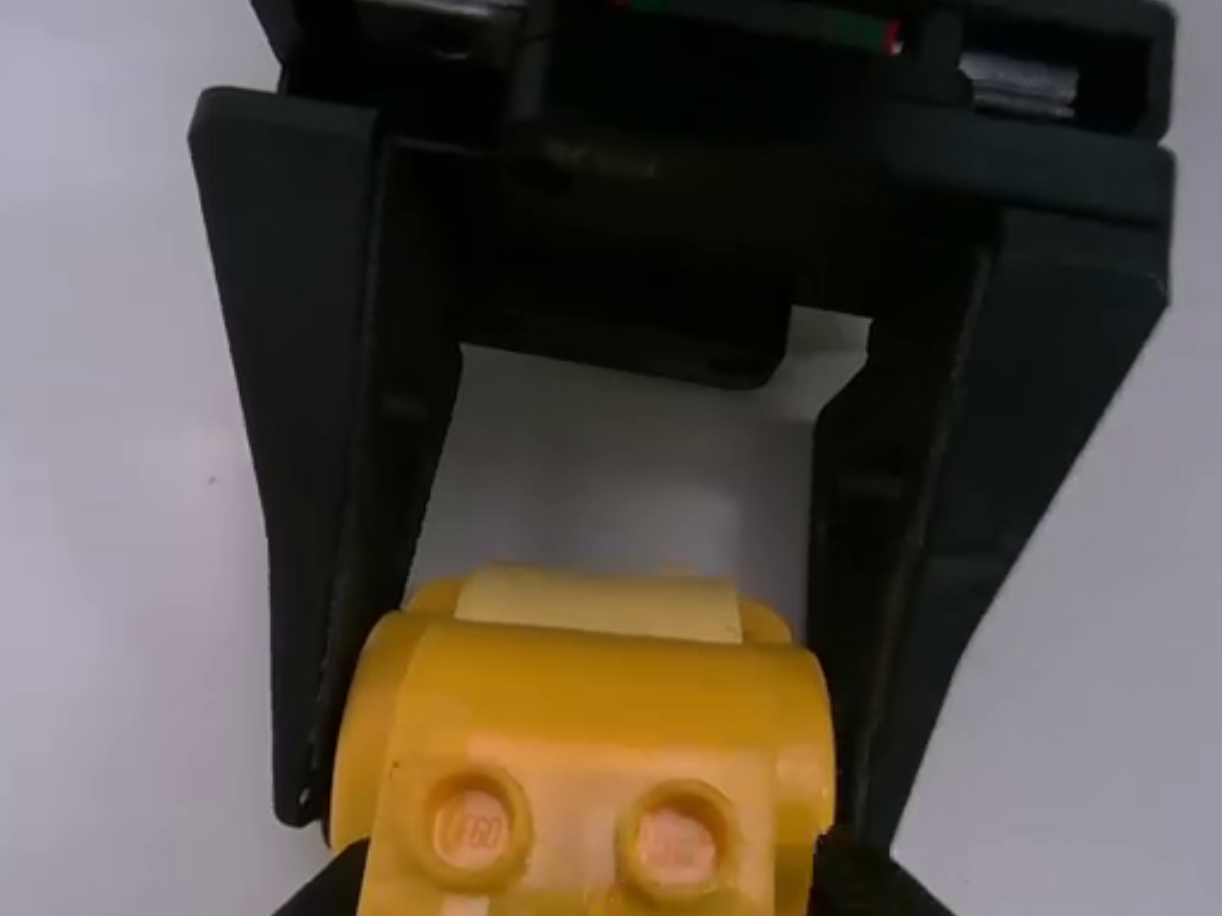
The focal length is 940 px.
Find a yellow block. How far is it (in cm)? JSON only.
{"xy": [591, 807], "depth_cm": 8.2}
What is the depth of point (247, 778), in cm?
13.0
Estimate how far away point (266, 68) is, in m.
0.197
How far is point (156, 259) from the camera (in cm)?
17.1
